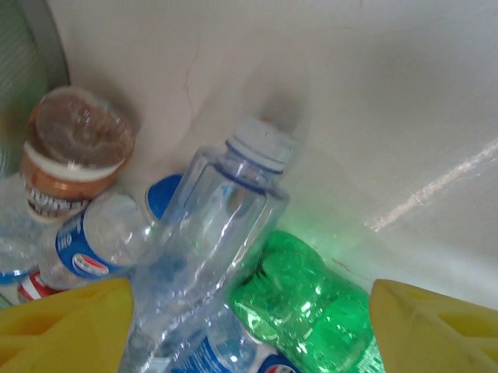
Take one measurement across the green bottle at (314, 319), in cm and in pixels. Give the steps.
True size: about 5.4 cm
Endpoints: (288, 358), (344, 279)
Size in the image = sqrt((344 - 288)^2 + (358 - 279)^2) = 97 px
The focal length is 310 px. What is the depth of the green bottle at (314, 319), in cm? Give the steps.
Depth = focal length * true size / size in the image = 310 * 5.4 / 97 = 17.3 cm
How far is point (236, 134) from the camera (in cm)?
14.8
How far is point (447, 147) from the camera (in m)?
0.139
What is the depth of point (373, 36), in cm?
13.1
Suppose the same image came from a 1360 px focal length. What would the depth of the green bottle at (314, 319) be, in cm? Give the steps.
Depth = focal length * true size / size in the image = 1360 * 5.4 / 97 = 75.7 cm
